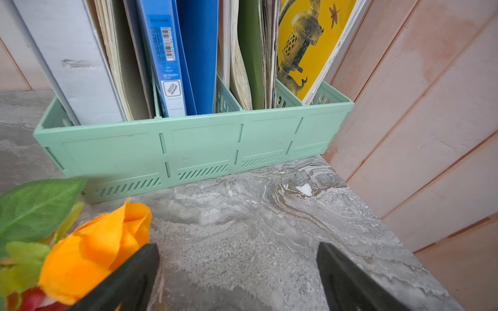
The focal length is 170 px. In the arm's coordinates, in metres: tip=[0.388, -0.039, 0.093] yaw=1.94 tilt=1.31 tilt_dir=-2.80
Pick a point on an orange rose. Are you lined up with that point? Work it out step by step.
Orange rose: pixel (83, 258)
Where the gripper would land if lowered straight down: (229, 294)
Gap right in the image ≈ -0.091 m
Gap up in the image ≈ 0.000 m
Image right, in the arm's axes = (cos(yaw), sin(yaw)) = (cos(1.94), sin(1.94)) = (-0.361, 0.933)
Image up, in the arm's axes = (-sin(yaw), cos(yaw)) = (-0.933, -0.361)
Move = gap right · image right + gap up · image up = -0.091 · (-0.361, 0.933) + 0.000 · (-0.933, -0.361) = (0.033, -0.085) m
Target = tip + move = (0.388, -0.039) + (0.033, -0.085) = (0.421, -0.124) m
Distance to move = √(0.033² + (-0.085)²) = 0.091 m
Lined up (within 0.02 m)? 0.091 ≥ 0.02, so no
